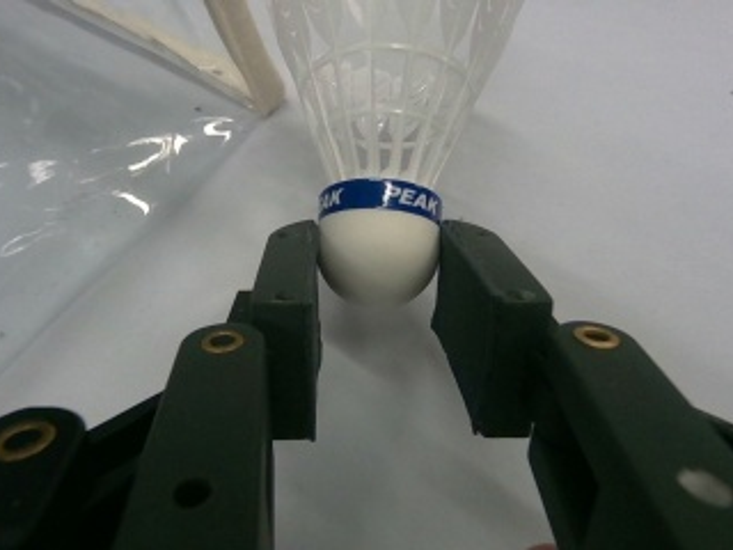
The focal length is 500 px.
> Checking: how far is the shuttlecock at pixel (x=385, y=138) from my camera right now? (Use none if it's out of view.)
102 millimetres.
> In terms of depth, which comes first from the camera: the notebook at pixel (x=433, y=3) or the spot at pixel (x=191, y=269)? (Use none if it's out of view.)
none
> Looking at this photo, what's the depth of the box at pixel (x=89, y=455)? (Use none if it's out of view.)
none
